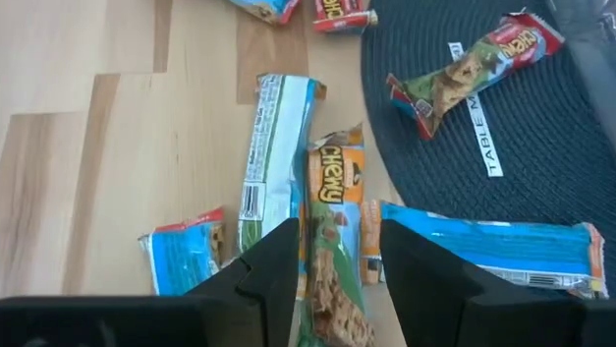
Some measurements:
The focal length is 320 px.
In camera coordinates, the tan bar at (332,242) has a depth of 15.0cm.
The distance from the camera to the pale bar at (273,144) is 16.3cm.
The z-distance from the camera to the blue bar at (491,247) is 15.0cm.
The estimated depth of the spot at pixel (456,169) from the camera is 18.3cm.
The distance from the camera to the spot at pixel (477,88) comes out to 18.5cm.
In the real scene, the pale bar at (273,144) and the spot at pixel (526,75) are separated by 17.5cm, point to point.
